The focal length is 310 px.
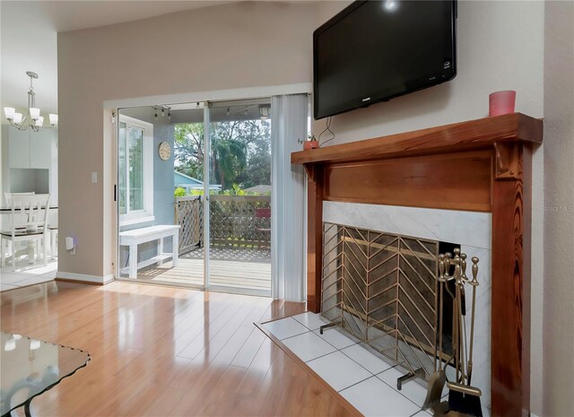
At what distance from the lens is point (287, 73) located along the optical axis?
2730 mm

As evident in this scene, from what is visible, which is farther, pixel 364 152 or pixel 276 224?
pixel 276 224

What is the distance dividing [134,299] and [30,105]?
12.4ft

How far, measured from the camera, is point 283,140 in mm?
2793

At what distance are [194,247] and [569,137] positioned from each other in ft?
14.5

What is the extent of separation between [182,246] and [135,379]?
10.1 feet

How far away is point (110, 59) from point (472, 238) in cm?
372

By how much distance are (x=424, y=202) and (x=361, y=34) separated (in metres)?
1.11

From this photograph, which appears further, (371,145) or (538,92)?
(371,145)

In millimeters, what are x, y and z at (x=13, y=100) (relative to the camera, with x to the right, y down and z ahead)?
(-4755, -1874, 5348)

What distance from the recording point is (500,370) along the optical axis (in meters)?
1.26

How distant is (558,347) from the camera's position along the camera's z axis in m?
1.19

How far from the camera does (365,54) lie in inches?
74.2

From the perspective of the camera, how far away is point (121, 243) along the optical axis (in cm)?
349

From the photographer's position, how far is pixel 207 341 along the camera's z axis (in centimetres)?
205

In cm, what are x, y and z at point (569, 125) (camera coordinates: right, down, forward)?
(105, -31, 115)

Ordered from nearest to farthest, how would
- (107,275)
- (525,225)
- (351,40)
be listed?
(525,225) < (351,40) < (107,275)

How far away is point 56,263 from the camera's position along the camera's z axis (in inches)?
166

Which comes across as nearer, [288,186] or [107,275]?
[288,186]

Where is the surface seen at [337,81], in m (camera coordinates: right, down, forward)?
(0.35, -0.89, 2.15)

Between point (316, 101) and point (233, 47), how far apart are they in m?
1.11

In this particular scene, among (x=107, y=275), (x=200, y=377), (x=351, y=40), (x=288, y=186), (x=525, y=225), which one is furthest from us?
(x=107, y=275)

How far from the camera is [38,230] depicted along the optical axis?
4.13 meters
